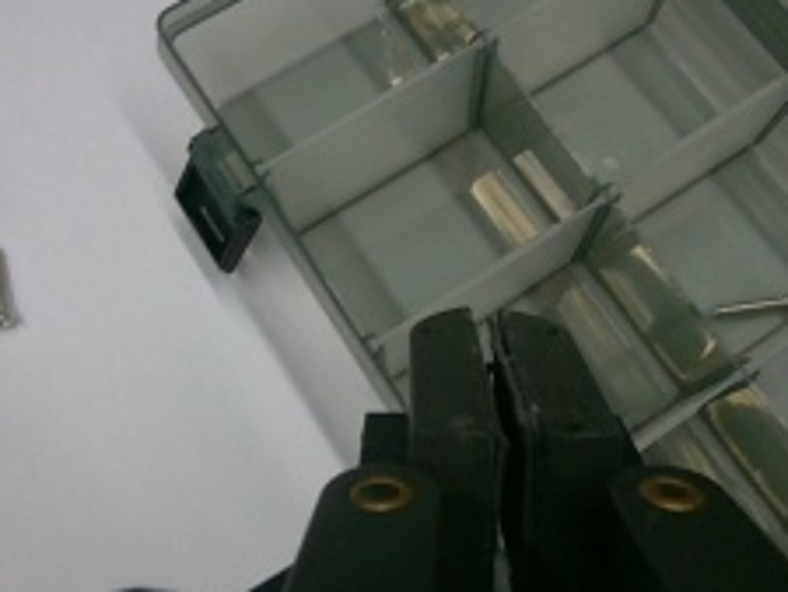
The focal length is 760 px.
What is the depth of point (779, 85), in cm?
17.5
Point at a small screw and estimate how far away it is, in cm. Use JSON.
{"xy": [1, 320], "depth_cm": 20.5}
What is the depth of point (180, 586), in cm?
18.9
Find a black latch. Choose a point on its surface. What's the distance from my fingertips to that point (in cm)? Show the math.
Where the fingertips would meet: pixel (479, 372), depth ≈ 11.2 cm
Black latch: pixel (222, 215), depth ≈ 19.5 cm
Forward = object depth − fingertip depth = 19.5 − 11.2 = 8.3 cm
Right of the fingertips ≈ -5.9 cm
Down from the fingertips ≈ -3.5 cm
Straight-line distance = √(forward² + right² + down²) = √(8.3² + (-5.9)² + (-3.5)²) = 10.8 cm
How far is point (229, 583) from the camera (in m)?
0.189
